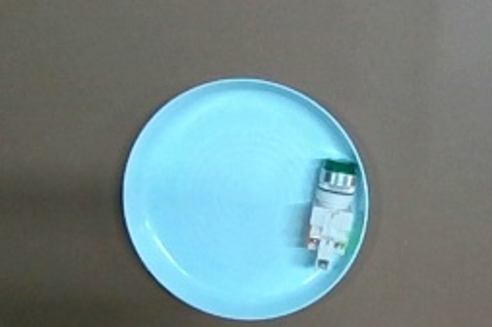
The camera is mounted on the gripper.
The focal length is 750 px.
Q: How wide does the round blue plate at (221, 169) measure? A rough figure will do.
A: 18 cm
